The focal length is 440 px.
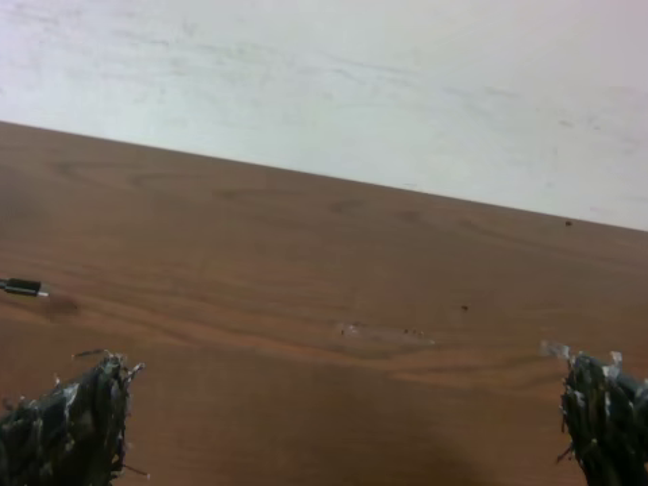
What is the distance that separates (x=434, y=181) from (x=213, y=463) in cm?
45.9

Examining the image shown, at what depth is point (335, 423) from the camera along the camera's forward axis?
0.280 metres

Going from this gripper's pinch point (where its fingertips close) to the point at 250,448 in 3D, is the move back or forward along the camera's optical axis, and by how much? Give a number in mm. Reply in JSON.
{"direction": "forward", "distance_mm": 163}

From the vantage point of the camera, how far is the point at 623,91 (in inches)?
20.54

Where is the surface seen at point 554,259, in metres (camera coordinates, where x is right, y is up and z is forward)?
(0.269, -0.020, 0.502)

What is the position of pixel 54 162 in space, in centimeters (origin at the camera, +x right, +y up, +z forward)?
(-31.9, 9.5, 52.6)

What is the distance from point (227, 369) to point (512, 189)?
1.522 feet

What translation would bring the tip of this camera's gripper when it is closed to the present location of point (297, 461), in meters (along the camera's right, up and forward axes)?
(-0.018, -0.093, 0.160)

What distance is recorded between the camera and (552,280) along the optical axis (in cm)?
46.4

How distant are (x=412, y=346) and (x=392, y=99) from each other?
331mm

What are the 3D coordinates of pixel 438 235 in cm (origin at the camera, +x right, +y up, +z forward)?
(13.5, 0.9, 51.2)

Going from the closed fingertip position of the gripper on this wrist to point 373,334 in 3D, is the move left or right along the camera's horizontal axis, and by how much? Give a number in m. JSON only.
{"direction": "right", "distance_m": 0.038}

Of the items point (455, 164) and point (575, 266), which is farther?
point (455, 164)

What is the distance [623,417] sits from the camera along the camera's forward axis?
0.073 m

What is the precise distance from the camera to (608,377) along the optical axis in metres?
0.080

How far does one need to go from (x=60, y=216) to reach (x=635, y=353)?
55.2 centimetres

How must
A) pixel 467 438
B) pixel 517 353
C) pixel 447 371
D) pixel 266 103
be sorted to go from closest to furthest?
pixel 467 438, pixel 447 371, pixel 517 353, pixel 266 103

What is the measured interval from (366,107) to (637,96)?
13.19 inches

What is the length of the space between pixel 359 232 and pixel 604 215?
1.221ft

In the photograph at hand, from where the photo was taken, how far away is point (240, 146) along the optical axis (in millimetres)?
593

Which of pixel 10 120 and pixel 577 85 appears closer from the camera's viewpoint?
pixel 577 85

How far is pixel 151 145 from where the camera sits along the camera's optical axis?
1.976 ft

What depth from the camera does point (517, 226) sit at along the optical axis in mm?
565

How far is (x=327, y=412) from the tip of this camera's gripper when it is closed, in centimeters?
20.6

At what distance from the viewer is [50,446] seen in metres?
0.074

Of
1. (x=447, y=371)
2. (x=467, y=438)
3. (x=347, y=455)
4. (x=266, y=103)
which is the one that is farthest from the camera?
(x=266, y=103)

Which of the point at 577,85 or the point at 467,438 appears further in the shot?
the point at 577,85
